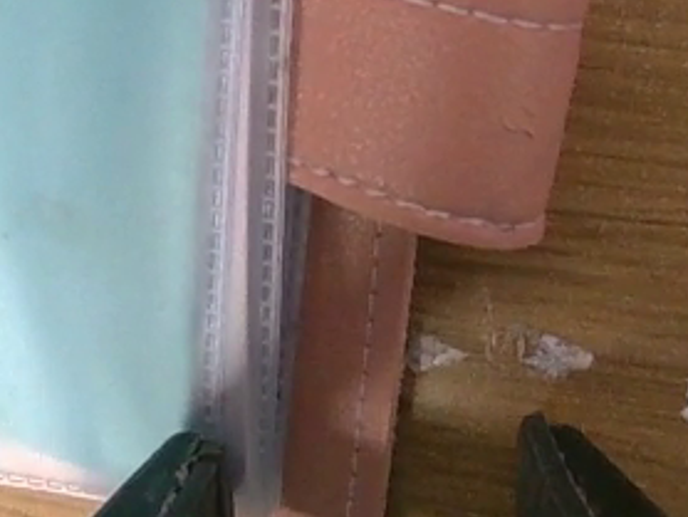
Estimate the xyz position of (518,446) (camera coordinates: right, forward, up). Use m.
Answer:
(0.017, 0.098, -0.018)

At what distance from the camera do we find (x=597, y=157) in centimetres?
8.6

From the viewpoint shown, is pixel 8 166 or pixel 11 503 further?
pixel 11 503

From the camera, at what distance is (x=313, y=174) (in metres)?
0.08

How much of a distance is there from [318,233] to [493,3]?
0.03 m

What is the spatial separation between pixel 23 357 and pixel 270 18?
4.6 cm

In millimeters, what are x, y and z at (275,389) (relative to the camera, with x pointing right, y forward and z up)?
(-6, 95, -12)

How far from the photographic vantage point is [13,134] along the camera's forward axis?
9.2 centimetres

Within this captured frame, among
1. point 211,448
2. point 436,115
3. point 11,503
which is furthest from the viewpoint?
point 11,503

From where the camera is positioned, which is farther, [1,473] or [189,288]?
[1,473]

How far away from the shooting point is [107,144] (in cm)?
8.9

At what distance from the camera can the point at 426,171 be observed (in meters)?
0.08

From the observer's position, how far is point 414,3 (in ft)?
0.23

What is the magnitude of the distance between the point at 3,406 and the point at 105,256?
0.02 meters

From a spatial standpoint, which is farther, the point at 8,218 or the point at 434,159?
the point at 8,218

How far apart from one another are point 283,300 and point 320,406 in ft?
0.05

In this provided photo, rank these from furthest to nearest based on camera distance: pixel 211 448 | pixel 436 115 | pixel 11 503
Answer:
1. pixel 11 503
2. pixel 211 448
3. pixel 436 115

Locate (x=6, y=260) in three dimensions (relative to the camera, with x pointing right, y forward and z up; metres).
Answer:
(-0.033, 0.097, 0.000)

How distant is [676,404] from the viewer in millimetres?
92

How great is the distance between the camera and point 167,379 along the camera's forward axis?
0.313ft

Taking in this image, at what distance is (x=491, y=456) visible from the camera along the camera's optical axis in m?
0.10

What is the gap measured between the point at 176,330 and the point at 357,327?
0.02m
